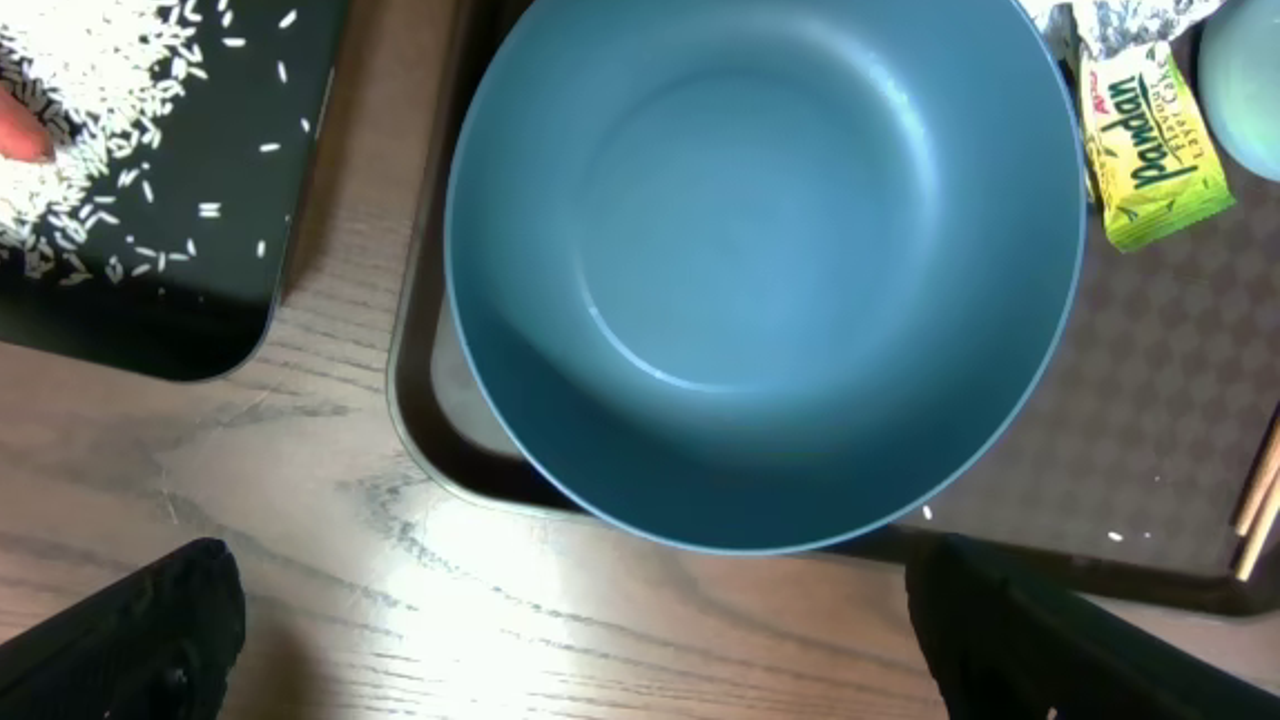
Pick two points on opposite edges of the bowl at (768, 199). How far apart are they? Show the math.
Real span ≈ 20.1 cm
Edges: (447, 235), (1082, 235)
Span in pixels = 1082 - 447 = 635 px
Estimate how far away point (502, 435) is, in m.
0.270
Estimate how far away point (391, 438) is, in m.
0.269
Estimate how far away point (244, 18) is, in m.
0.235
